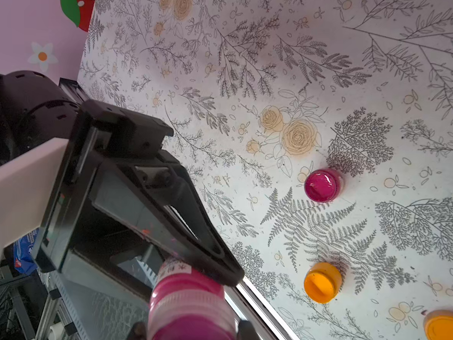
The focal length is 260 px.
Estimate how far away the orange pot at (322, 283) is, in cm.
26.6
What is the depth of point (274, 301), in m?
0.341
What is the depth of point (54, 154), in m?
0.126
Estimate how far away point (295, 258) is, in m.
0.317
